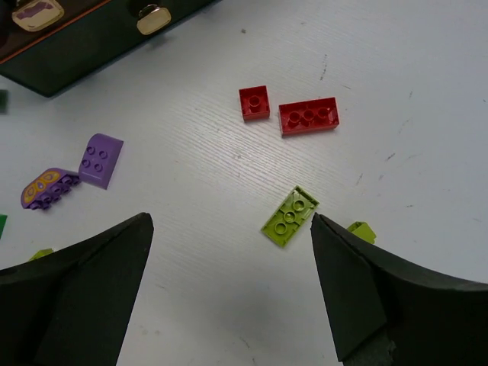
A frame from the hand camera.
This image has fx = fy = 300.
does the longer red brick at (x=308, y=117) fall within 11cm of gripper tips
nope
